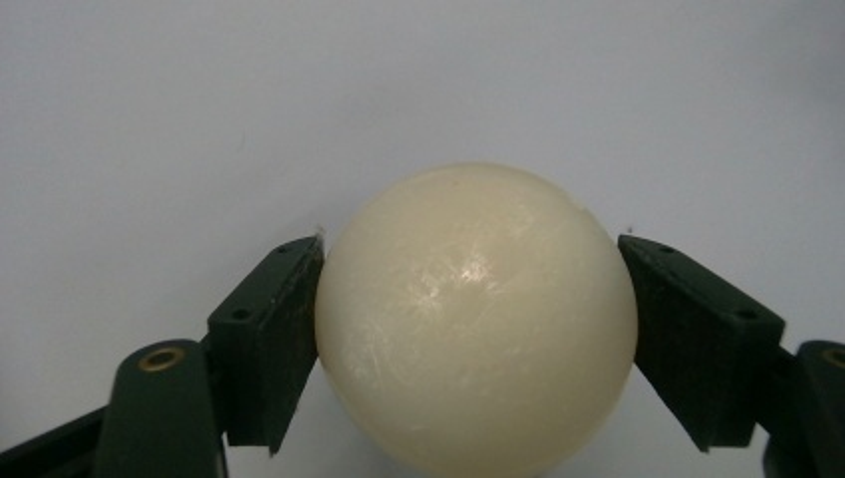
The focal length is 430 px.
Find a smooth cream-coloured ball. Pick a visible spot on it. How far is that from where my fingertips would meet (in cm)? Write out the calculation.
Where the fingertips would meet: at (461, 263), depth ~ 11.2 cm
Smooth cream-coloured ball: at (477, 305), depth ~ 7.4 cm
Ahead = object depth - fingertip depth = 7.4 - 11.2 = -3.8 cm
Right of the fingertips ~ -0.1 cm
Down from the fingertips ~ 0.5 cm
Total distance = sqrt(ahead**2 + right**2 + down**2) = sqrt((-3.8)**2 + (-0.1)**2 + 0.5**2) = 3.8 cm
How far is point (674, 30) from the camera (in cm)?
20.2
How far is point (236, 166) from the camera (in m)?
0.170
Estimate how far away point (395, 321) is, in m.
0.075
